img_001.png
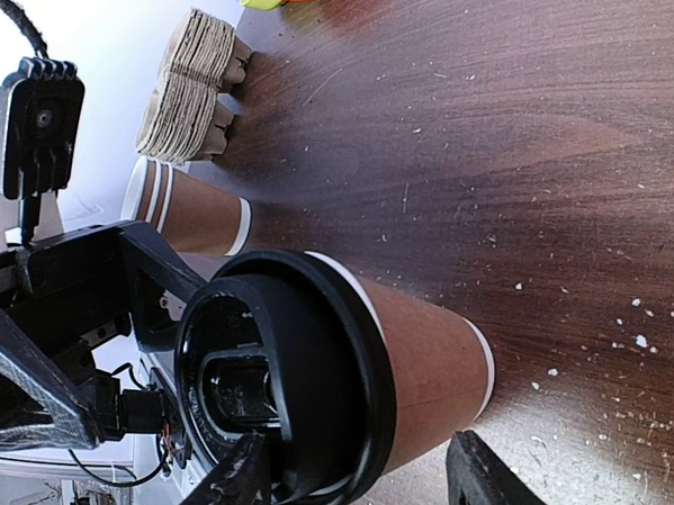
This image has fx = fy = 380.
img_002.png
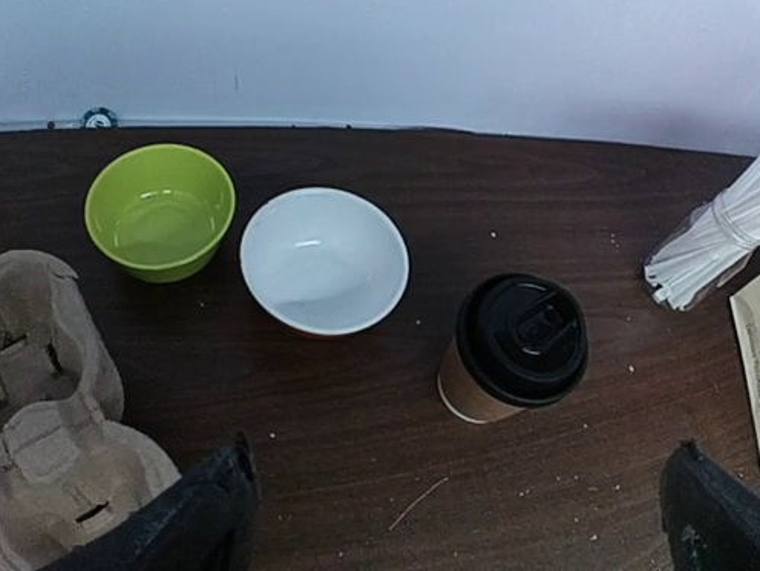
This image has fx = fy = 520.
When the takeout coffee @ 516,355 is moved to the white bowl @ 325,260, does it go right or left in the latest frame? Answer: left
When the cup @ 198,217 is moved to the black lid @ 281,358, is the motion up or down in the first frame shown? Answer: down
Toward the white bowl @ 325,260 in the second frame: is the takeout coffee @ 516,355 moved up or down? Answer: up
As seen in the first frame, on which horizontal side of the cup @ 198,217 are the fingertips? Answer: right
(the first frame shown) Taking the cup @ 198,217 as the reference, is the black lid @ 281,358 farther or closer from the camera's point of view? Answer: closer
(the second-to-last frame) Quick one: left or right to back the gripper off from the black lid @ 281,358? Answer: right
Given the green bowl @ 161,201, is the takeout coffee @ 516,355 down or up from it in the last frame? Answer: down
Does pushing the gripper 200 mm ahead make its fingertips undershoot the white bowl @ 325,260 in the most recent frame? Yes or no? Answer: yes
